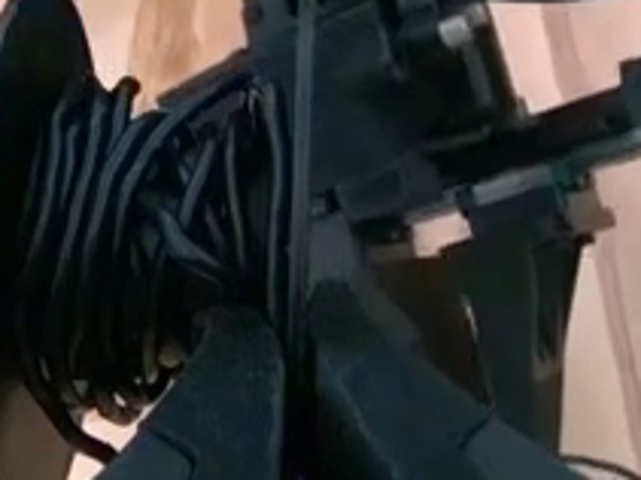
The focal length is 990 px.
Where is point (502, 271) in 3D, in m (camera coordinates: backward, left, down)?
(-0.236, -0.041, 0.007)

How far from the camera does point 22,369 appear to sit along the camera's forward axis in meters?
0.123

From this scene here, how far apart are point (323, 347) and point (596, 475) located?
11.04 inches

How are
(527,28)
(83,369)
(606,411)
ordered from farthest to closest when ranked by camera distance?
1. (527,28)
2. (606,411)
3. (83,369)

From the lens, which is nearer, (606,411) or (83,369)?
(83,369)

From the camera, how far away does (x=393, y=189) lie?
231 millimetres

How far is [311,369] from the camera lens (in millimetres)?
90

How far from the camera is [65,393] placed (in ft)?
0.411

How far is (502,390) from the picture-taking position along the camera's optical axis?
24.6cm

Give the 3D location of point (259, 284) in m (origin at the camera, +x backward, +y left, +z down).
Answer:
(-0.118, 0.008, 0.005)

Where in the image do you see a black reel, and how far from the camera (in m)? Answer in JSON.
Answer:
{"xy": [104, 284], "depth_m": 0.123}

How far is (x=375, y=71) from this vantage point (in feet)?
0.661

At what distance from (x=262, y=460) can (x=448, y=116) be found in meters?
0.166

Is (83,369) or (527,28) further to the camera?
(527,28)

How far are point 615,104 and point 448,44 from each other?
3.9 centimetres

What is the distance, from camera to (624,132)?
21.9 cm

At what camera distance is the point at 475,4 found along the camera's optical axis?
25.3 centimetres

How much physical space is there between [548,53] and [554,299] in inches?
9.36
